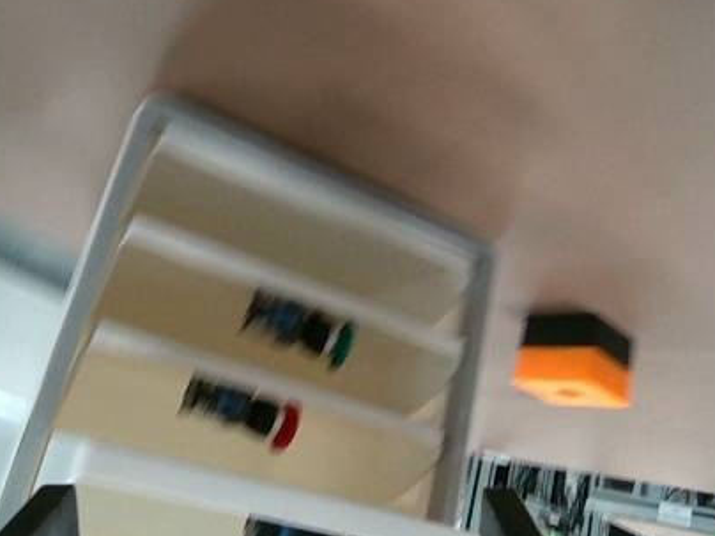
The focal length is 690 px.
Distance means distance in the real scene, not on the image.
**Question:** Distance of pixel (193,38) relative to pixel (347,485)?
**Answer:** They're about 0.34 metres apart.

**Question:** So how far away from us is pixel (482,292) in this picture?
**Answer:** Estimated at 0.52 metres.

**Question:** From this vantage point, how far off is pixel (312,363)?
**Answer:** 0.50 metres.

**Question:** pixel (360,34) vs pixel (347,485), which is further away
**Answer:** That's pixel (347,485).

**Question:** What's the distance to pixel (333,347) from the camera position?
**Answer:** It's 0.50 metres away.

**Question:** If I drew a straight line from pixel (386,158) to pixel (360,34), how long would it be?
**Answer:** It's about 0.12 metres.

**Question:** Tell me the distance from the viewpoint to pixel (193,38).
**Answer:** Pixel (193,38) sits about 0.38 metres away.

**Question:** Estimate the camera's range to pixel (386,158).
**Answer:** Pixel (386,158) sits about 0.45 metres away.

